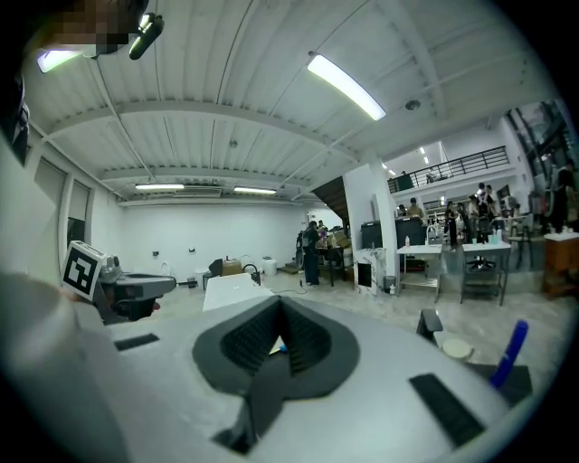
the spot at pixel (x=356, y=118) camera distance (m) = 1.6
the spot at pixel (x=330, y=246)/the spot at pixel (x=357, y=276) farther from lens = spot at pixel (x=330, y=246)
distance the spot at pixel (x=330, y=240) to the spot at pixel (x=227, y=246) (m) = 3.1
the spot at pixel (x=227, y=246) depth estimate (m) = 4.2
